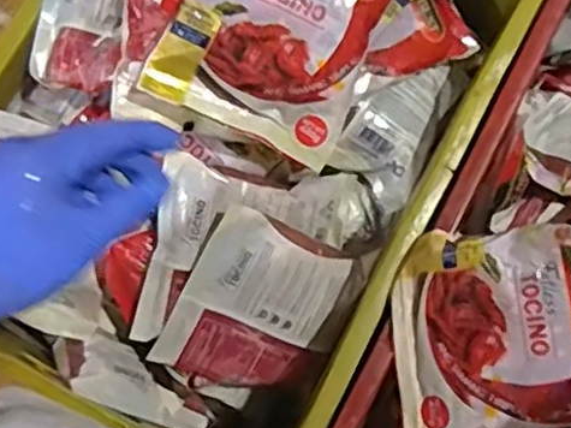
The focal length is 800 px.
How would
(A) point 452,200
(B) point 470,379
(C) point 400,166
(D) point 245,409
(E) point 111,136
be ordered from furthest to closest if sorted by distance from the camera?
(D) point 245,409 > (C) point 400,166 > (A) point 452,200 > (B) point 470,379 > (E) point 111,136

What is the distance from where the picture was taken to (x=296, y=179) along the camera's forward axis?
0.641m

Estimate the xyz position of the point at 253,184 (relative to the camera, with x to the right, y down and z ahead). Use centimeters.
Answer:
(-2.4, -2.2, 59.9)

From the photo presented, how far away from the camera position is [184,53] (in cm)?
54.4

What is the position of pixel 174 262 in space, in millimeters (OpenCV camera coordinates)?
(-82, 36, 594)

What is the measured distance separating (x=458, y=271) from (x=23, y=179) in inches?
11.68

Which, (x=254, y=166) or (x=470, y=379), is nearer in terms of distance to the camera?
(x=470, y=379)

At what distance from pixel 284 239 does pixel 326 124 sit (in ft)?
0.297

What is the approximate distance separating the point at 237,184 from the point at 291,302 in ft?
0.330

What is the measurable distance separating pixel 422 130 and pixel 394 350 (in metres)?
0.186

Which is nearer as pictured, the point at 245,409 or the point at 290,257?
the point at 290,257

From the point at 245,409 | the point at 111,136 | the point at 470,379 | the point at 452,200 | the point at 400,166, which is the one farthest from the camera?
the point at 245,409

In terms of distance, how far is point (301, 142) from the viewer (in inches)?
22.72

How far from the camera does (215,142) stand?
603 millimetres

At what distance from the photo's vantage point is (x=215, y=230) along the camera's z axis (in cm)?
57.9

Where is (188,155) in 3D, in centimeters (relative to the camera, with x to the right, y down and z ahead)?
(-7.2, -4.3, 59.1)

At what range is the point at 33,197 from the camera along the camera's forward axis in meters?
0.359

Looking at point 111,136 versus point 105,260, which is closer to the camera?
point 111,136

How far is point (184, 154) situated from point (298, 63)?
11.1 centimetres

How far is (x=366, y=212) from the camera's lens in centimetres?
65.8

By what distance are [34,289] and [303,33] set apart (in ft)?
0.892

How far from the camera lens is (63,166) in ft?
1.204

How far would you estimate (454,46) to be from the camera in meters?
0.636
